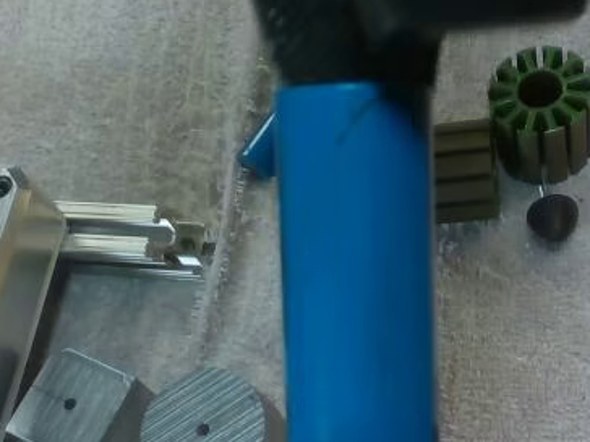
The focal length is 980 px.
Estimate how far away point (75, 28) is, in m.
0.507
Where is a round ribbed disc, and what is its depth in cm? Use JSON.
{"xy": [205, 421], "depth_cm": 36.7}
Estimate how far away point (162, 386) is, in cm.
40.9
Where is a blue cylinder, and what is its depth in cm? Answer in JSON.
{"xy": [352, 140], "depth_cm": 9.1}
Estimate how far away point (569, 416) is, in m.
0.363
